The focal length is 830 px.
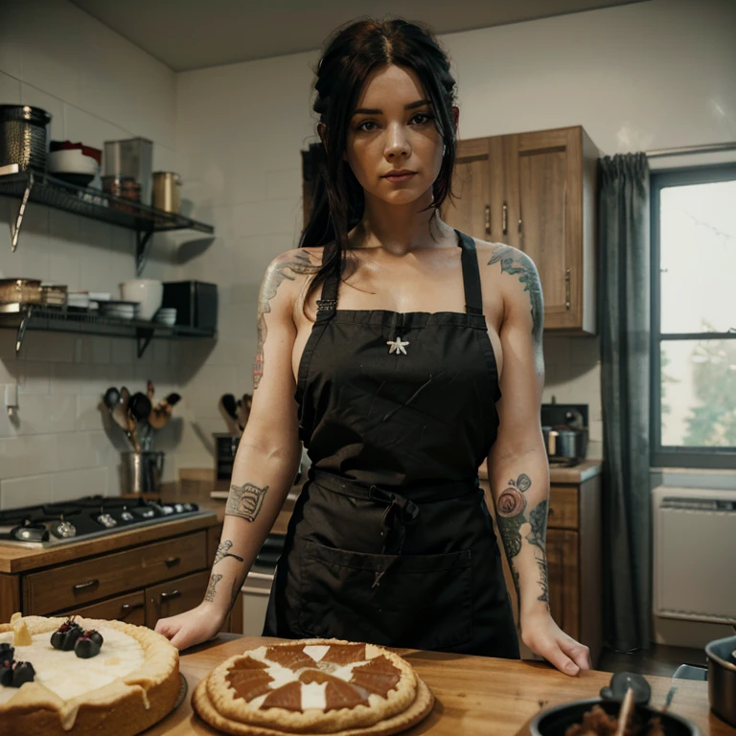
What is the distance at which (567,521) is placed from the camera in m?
3.22

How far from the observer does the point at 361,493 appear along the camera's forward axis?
1366 mm

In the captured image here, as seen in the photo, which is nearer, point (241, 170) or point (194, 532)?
point (194, 532)

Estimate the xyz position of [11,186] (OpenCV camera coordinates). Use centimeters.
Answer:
(-133, -68, 308)

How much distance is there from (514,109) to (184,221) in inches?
64.7

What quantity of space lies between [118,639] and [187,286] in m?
3.03

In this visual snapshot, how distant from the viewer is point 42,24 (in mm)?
3453

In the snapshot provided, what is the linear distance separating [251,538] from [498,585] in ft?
1.37

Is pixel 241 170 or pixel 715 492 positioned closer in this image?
pixel 715 492

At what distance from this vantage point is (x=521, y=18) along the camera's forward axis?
386 centimetres

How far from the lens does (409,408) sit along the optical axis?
1359 mm

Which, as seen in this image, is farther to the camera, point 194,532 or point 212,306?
point 212,306

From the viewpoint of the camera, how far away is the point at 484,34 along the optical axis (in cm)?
396

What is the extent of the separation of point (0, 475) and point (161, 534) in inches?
28.5

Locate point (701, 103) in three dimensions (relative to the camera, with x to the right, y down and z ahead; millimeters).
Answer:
(1461, -1163, 3631)

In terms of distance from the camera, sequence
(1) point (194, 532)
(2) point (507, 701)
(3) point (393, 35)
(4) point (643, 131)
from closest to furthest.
(2) point (507, 701) < (3) point (393, 35) < (1) point (194, 532) < (4) point (643, 131)

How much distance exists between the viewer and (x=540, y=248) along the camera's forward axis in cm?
353

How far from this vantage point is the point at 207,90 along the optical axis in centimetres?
441

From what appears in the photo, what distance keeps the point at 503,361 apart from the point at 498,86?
2.88m

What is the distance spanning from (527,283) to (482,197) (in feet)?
7.46

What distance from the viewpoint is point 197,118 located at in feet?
14.5

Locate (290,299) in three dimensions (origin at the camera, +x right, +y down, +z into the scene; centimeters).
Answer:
(-14, -12, 146)

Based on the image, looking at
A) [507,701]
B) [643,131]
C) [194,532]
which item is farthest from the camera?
[643,131]
